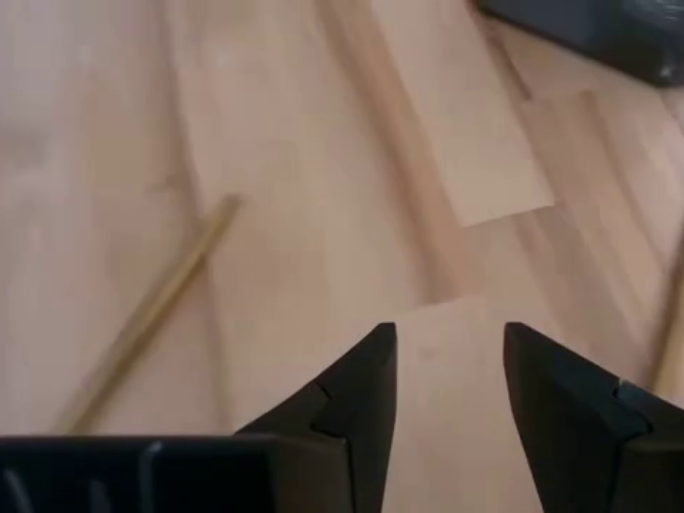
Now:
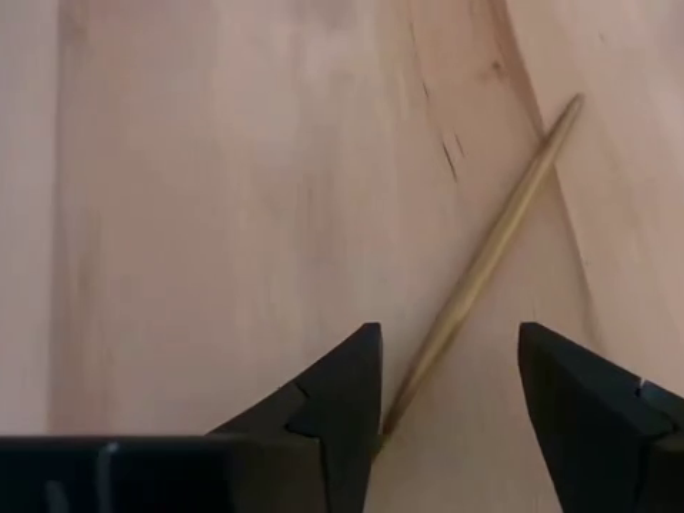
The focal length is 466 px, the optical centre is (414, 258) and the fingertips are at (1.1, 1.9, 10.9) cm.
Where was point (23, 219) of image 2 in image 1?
out of view
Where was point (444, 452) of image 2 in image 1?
out of view
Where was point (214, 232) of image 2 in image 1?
out of view
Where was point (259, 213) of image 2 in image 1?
out of view
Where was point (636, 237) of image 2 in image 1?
[271, 306]
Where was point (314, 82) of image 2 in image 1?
[6, 202]
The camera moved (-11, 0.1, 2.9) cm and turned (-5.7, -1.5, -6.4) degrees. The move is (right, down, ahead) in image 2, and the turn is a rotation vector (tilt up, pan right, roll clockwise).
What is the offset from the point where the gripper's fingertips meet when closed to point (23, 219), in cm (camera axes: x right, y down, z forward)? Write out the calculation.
In image 1: out of view, so can't triangulate
Depth by eye ~ 11.9 cm
Right of the camera = (x - centre x) * depth / focal length = (23 - 414) * 11.9 / 466 = -10.0 cm
Down from the camera = (y - centre y) * depth / focal length = (219 - 258) * 11.9 / 466 = -1.0 cm
From the fingertips = (right, down, depth) - fingertips = (-10.0, -1.0, 11.9) - (1.1, 1.9, 10.9) = (-11.1, -2.9, 1.0) cm
Between the fingers? no
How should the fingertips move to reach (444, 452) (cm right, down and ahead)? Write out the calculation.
In image 1: out of view, so can't triangulate
Depth by eye ~ 11.3 cm
Right of the camera = (x - centre x) * depth / focal length = (444 - 414) * 11.3 / 466 = 0.7 cm
Down from the camera = (y - centre y) * depth / focal length = (452 - 258) * 11.3 / 466 = 4.7 cm
From the fingertips = (right, down, depth) - fingertips = (0.7, 4.7, 11.3) - (1.1, 1.9, 10.9) = (-0.4, 2.8, 0.4) cm
Between the fingers? no
